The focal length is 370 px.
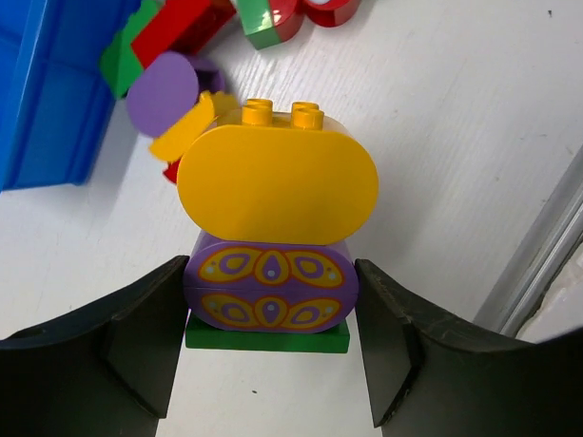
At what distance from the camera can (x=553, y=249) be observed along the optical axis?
0.258m

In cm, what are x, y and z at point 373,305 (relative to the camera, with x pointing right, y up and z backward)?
(2.5, -2.7, -11.4)

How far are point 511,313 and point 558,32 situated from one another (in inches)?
7.47

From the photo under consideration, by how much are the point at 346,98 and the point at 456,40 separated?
79 mm

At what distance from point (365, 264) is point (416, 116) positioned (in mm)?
161

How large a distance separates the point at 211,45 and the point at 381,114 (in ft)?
0.430

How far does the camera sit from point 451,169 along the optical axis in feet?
0.852

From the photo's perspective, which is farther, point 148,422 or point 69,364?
point 148,422

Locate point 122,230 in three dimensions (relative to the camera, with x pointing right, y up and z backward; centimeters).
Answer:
(-13.7, -1.0, -30.0)

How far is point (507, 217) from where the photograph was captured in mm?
260

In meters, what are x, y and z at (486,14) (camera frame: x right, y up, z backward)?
(0.126, 0.131, -0.242)

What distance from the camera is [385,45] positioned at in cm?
25.3

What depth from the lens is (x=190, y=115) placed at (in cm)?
23.4

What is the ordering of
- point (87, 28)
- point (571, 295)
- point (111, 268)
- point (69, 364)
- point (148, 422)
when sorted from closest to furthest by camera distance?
1. point (69, 364)
2. point (148, 422)
3. point (87, 28)
4. point (571, 295)
5. point (111, 268)

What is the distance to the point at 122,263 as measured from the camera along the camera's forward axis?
0.999ft

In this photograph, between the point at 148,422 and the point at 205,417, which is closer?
the point at 148,422

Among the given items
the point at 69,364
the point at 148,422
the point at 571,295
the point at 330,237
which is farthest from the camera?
the point at 571,295

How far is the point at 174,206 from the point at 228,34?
0.133 metres

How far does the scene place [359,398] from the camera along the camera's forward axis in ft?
0.968

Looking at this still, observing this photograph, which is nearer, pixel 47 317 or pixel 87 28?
pixel 87 28

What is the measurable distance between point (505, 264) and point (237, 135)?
9.27 inches

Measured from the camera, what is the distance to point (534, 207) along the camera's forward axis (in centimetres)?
25.7

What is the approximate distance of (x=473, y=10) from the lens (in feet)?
0.797
